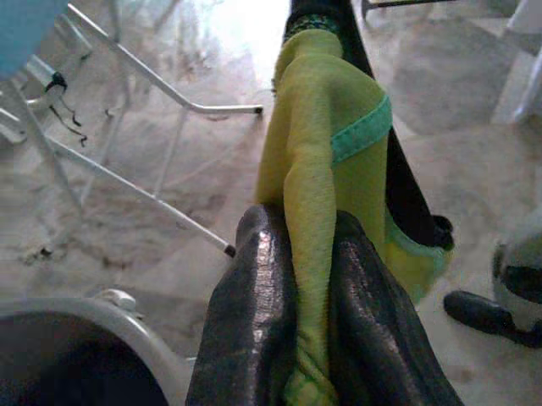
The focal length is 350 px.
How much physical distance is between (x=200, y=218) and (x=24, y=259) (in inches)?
21.20

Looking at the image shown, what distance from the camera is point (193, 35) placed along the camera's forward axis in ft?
4.578

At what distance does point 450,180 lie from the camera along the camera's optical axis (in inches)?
34.77

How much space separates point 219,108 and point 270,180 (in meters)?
1.002

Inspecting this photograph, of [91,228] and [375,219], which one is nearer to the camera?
[375,219]

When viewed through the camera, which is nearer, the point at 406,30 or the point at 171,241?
the point at 171,241

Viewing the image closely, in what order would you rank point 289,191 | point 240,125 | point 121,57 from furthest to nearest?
point 240,125, point 121,57, point 289,191

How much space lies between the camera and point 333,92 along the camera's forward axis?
0.083 meters

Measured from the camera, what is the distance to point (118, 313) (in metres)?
0.263

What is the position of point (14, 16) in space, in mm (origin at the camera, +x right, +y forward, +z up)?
(-174, 230, 123)

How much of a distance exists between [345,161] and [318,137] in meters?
0.016

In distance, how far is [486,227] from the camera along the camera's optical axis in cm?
82.1

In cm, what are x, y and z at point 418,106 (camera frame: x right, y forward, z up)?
(42.0, 100.4, 27.6)

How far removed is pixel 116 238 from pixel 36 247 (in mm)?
258

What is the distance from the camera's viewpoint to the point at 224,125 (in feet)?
3.622

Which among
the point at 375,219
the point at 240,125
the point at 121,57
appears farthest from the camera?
the point at 240,125

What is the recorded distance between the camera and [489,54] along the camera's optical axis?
1054 mm

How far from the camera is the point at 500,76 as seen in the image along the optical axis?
3.295 ft

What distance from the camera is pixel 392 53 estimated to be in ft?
3.718

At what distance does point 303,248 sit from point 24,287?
3.779 feet

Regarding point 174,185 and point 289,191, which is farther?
point 174,185

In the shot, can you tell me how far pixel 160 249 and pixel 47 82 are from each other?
1.525 ft

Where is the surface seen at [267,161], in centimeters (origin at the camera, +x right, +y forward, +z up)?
(-0.2, 8.9, 1.0)
